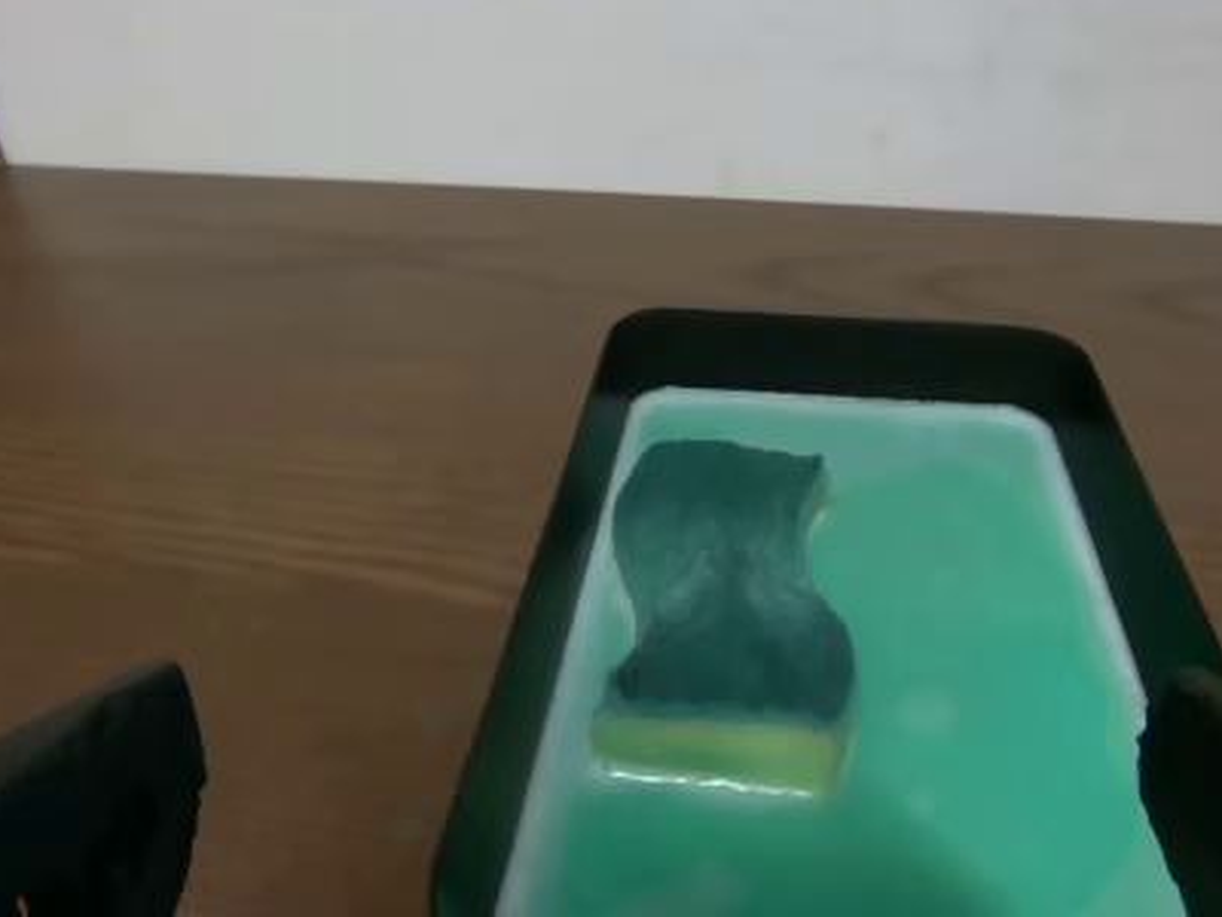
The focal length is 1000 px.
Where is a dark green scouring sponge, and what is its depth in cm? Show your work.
Position in the image: (731, 689)
Edge pixels: (635, 606), (845, 625)
Span in the image = √((845 − 635)² + (625 − 606)²) = 211 px
Actual span ≈ 6.7 cm
Depth = focal length × actual span ÷ span in the image = 1000 × 6.7 ÷ 211 = 31.8 cm
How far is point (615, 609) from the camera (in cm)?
31.8
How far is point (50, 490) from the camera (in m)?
0.38
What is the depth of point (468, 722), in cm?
28.8
